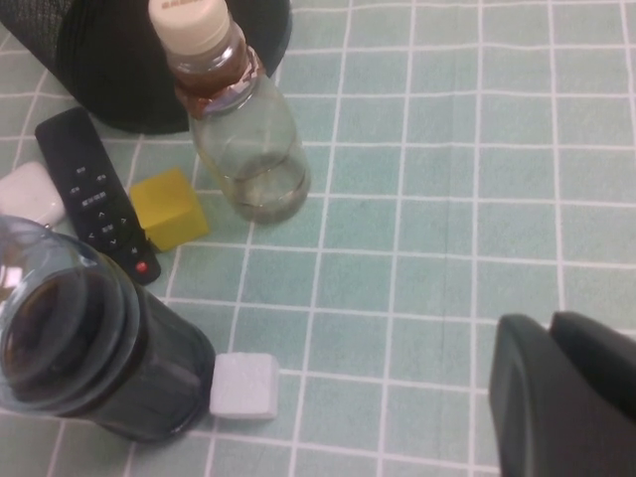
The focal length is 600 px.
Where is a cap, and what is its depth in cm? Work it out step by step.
Location: (191, 27)
Edges: (154, 27), (229, 27)
Size in pixels = 229 - 154 = 75 px
Actual size: about 3.2 cm
Distance = focal length * actual size / size in pixels = 600 * 3.2 / 75 = 25.6 cm
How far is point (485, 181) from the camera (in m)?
0.394
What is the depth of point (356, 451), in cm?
34.2
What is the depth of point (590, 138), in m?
0.394
